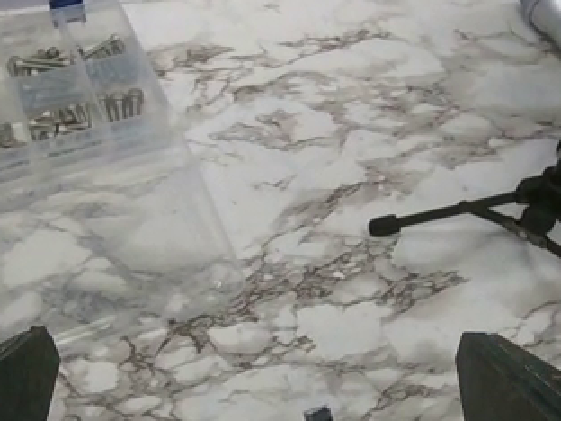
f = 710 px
Can you tell how far point x=24, y=294 is from the camera? Answer in inches. No need to be exact.
Answer:
18 inches
Can you tell how far point x=391, y=17 is from the camera? Answer in inches. No need to be exact.
Answer:
26 inches
Can you tell how far point x=200, y=22 is from the camera? Answer in inches. No need to be exact.
Answer:
25 inches
Can you tell how far point x=216, y=373 is from the camera? Answer in inches. No need to be exact.
Answer:
17 inches
